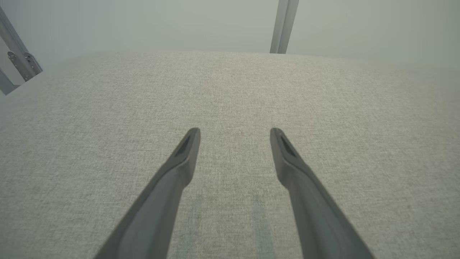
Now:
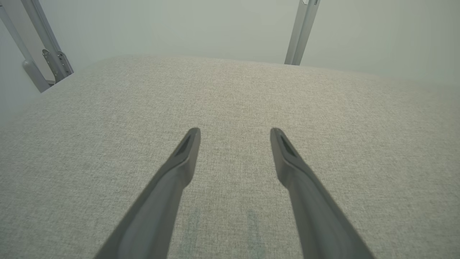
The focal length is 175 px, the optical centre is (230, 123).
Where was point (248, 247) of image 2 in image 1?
out of view
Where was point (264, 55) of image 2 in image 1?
[248, 44]
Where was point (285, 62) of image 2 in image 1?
[271, 50]
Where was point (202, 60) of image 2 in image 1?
[178, 54]
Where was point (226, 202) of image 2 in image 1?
[201, 223]
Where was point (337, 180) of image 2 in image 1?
[329, 184]
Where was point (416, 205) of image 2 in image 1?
[417, 206]
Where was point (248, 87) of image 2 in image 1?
[227, 81]
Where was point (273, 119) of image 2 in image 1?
[256, 117]
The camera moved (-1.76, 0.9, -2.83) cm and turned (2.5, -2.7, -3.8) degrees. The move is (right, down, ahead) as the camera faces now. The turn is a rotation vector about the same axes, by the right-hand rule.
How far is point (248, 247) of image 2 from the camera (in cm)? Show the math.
Match in image 1: out of view, so can't triangulate
Depth ≈ 13.6 cm
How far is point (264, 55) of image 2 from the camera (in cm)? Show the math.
Match in image 1: (248, 44)
Lens distortion: small
Corrected for the turn = (248, 44) rotated by (-2.5, 2.7, 3.8) degrees = (261, 54)
Disparity in x = 261 − 264 = -3 px, too small to triangulate
Depth ≈ 70.6 cm
